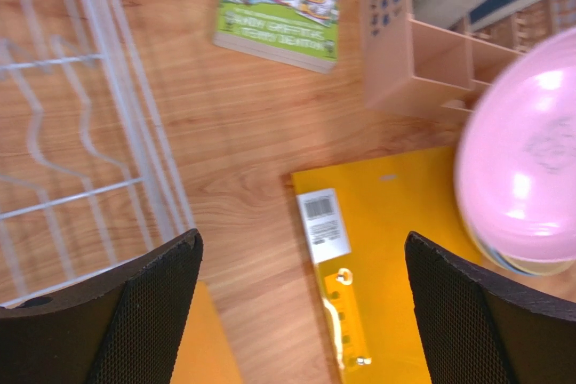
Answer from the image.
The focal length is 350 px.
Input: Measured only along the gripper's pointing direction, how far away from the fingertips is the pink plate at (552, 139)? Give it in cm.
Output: 14.8cm
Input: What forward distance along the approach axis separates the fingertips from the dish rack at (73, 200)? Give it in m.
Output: 0.099m
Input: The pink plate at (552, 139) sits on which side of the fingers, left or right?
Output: Right
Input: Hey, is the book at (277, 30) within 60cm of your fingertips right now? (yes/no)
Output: Yes
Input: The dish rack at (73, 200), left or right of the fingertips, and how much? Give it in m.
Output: Left: 0.195m
